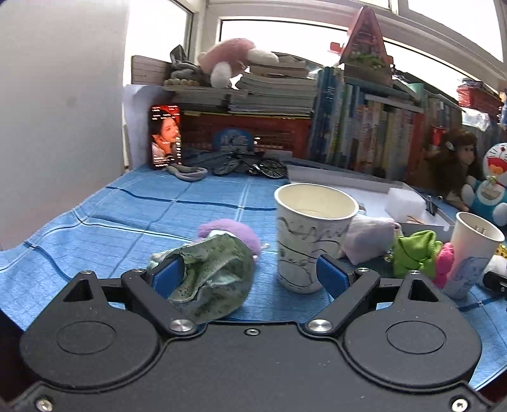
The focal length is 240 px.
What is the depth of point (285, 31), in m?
0.695
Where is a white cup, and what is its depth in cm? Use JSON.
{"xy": [312, 241], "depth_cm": 18.7}
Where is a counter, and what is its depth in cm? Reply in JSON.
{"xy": [126, 228], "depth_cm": 28.4}
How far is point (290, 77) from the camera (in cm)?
54.9
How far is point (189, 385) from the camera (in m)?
0.038
